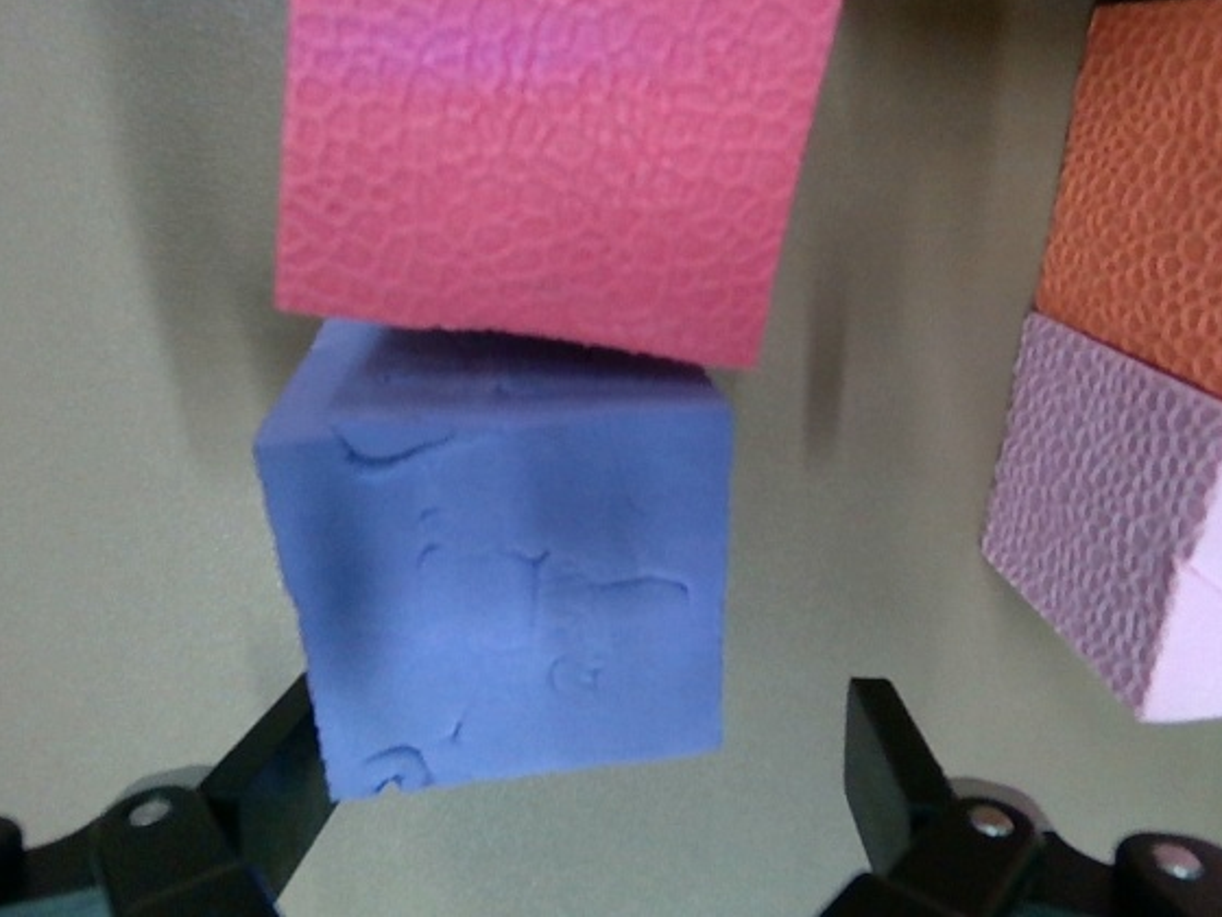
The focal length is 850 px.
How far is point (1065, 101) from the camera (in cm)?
16.2
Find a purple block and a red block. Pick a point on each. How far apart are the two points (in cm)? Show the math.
Purple block: pixel (516, 549), depth ≈ 10.8 cm
Red block: pixel (561, 99), depth ≈ 9.3 cm
Offset in the image plane ≈ 5.3 cm
Depth offset = 10.8 - 9.3 = 1.5 cm
Straight-line distance = √(offset in the image plane² + depth offset²) = √(5.3² + 1.5²) = 5.5 cm
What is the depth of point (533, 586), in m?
0.11
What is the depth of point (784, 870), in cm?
23.0
